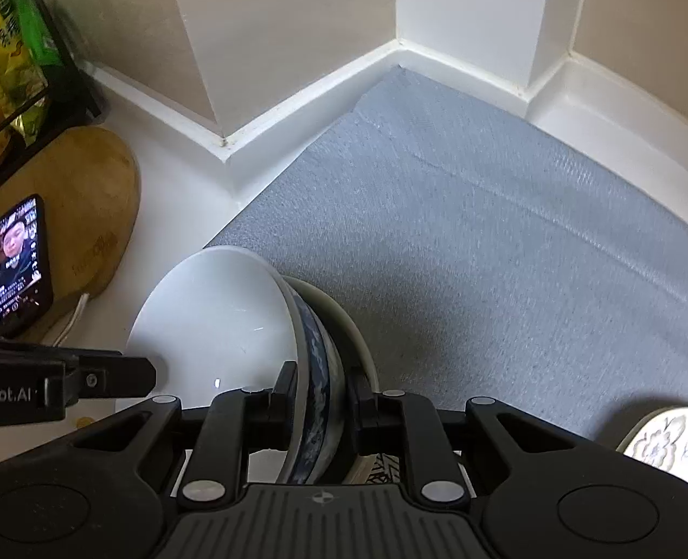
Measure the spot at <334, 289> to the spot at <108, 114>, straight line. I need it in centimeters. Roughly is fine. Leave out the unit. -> 39
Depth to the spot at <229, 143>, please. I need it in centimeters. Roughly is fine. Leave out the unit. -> 30
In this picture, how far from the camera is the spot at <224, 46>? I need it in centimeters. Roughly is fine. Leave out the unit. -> 24
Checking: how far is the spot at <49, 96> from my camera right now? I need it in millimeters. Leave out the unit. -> 364
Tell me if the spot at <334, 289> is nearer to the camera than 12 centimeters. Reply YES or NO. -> NO
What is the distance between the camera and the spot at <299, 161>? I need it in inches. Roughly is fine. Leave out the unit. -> 13
